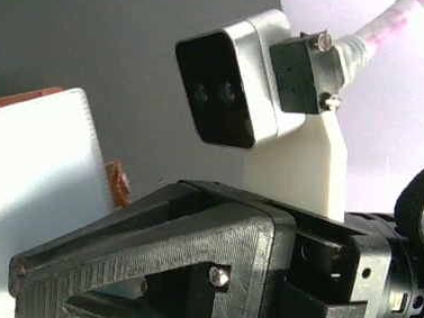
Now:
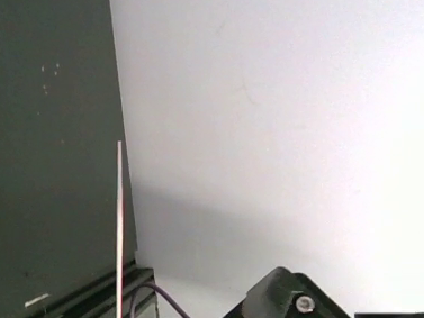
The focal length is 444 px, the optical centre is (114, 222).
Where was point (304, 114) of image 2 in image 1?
out of view
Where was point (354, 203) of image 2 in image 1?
out of view
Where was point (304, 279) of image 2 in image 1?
moved
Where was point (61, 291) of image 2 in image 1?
hidden
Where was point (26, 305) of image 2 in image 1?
hidden
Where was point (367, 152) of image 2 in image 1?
out of view
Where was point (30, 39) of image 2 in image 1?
out of view
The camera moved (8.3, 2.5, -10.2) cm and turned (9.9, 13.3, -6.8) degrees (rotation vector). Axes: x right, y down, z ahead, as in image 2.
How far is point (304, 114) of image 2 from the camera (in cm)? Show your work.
In image 1: out of view, so can't triangulate
Estimated depth ≈ 69.6 cm
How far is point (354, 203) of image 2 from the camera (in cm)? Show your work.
In image 1: out of view, so can't triangulate
Estimated depth ≈ 68.2 cm
